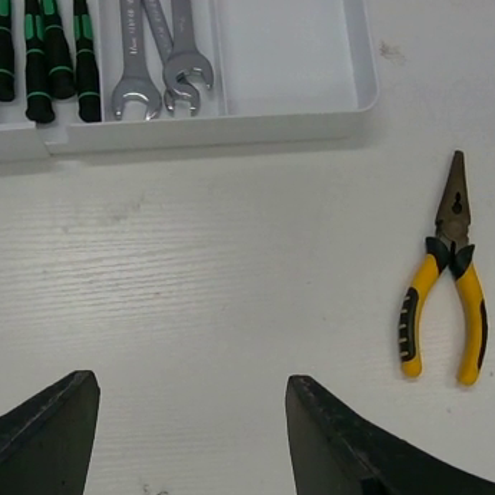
Gripper shoves the yellow pliers near (449, 248) sideways, camera view: which way does it go, left or right? Right.
To find the silver wrench near (137, 86) in a copy of this photo flipped top-to-bottom, should you look on the right or left? Left.
Which side of the photo is the silver wrench near (137, 86) on, right or left? Left.
From the camera's view, which side of the yellow pliers near (449, 248), right or left, is farther from the gripper? Right.
